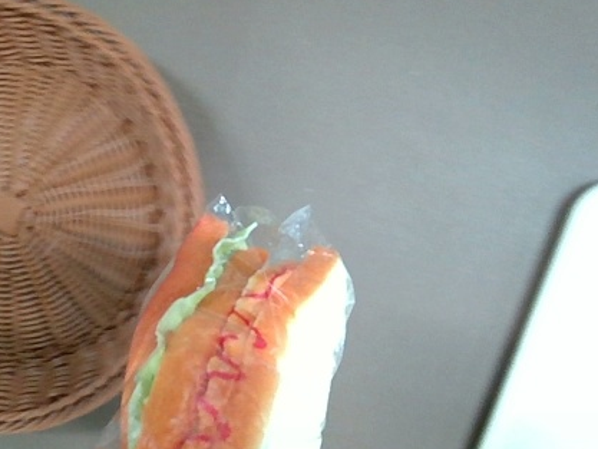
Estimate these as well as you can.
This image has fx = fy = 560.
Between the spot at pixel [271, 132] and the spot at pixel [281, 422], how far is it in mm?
~293 millimetres.
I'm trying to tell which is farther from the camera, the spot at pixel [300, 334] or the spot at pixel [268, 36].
The spot at pixel [268, 36].
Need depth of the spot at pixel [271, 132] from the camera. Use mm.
~403 millimetres.
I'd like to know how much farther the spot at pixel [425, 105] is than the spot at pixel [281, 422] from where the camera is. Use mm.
~275 millimetres.
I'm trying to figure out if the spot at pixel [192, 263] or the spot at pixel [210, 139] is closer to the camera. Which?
The spot at pixel [192, 263].
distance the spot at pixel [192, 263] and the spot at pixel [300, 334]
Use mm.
~40 millimetres.
